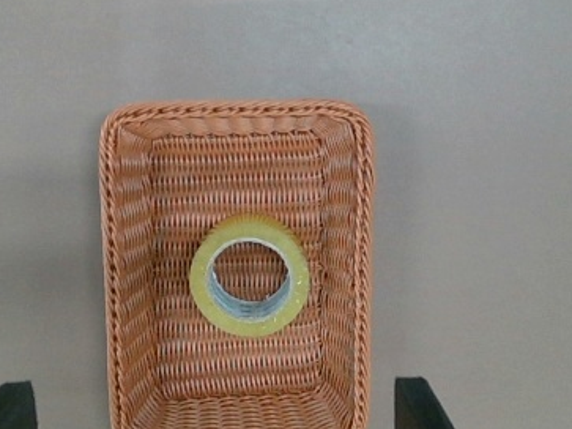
1. Between the spot at (479, 384) and the spot at (193, 264), which is nearer the lens?
spot at (193, 264)
2. distance from camera to the spot at (57, 205) (cm)?
59.8
3. Camera distance of the basket located at (130, 292) (cm)?
58.3
4. Estimate the true distance between the basket located at (130, 292) and the tape located at (249, 278). Use cm.
12.0
5. i need the depth for the tape located at (249, 278)
Use cm.
62.3
